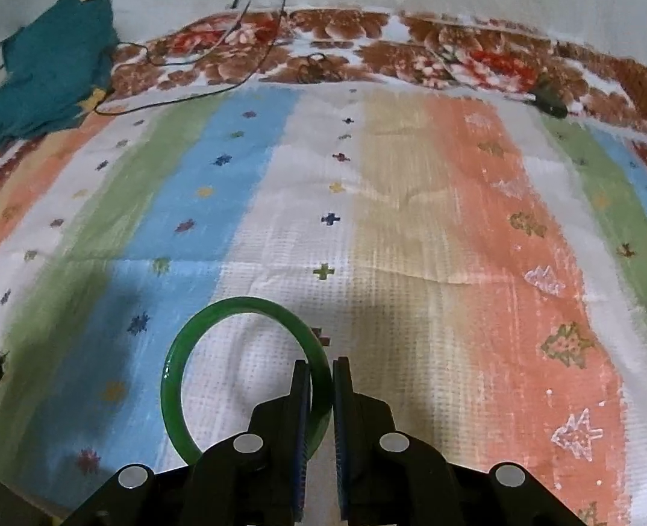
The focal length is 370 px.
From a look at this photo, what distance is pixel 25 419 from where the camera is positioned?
0.197m

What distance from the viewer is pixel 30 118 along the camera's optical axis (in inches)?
22.48

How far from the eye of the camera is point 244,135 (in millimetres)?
454

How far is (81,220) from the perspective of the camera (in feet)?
1.178

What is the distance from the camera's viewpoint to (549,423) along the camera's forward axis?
7.62 inches

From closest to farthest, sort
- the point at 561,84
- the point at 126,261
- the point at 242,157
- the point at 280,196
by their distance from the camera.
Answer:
1. the point at 126,261
2. the point at 280,196
3. the point at 242,157
4. the point at 561,84

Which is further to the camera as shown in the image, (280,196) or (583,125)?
(583,125)

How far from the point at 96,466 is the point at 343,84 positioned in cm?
60.8

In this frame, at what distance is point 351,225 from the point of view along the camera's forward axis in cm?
32.1

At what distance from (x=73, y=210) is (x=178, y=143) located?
0.165m

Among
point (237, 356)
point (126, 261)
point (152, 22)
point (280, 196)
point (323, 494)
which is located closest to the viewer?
point (323, 494)

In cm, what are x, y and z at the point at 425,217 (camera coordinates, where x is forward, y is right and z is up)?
(32.7, 9.2, 4.2)

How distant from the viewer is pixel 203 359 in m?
0.241

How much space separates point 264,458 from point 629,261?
40.0 centimetres

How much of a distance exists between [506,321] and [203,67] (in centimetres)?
71.4

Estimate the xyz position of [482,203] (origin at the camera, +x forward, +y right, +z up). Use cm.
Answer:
(34.0, 15.7, 6.1)

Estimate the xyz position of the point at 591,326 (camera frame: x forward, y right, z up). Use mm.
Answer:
(239, 217, -48)

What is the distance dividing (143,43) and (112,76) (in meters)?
0.161

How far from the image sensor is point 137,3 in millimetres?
724

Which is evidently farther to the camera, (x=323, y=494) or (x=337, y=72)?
(x=337, y=72)

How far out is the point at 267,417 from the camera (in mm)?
88

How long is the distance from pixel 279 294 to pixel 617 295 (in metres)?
0.303

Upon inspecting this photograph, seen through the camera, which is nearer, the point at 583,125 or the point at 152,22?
the point at 583,125
